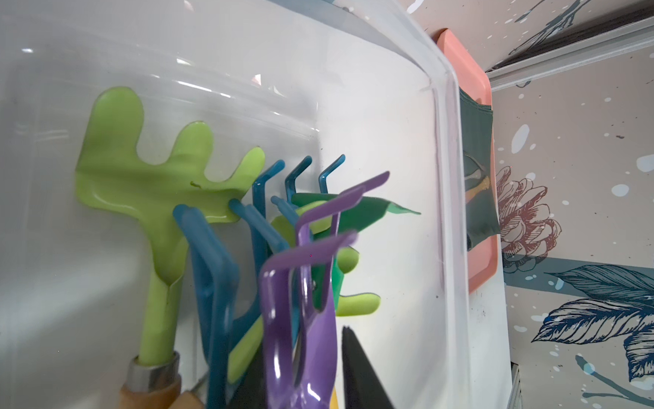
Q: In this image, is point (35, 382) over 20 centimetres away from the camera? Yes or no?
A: No.
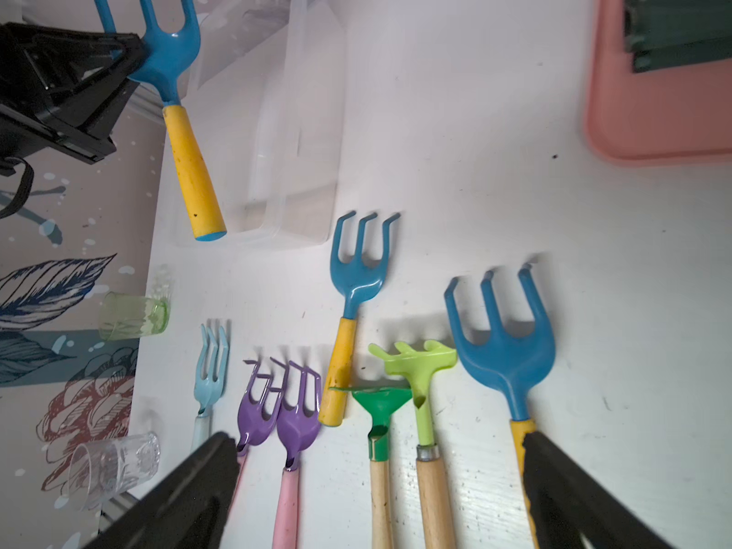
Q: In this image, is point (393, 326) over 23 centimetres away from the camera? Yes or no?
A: Yes.
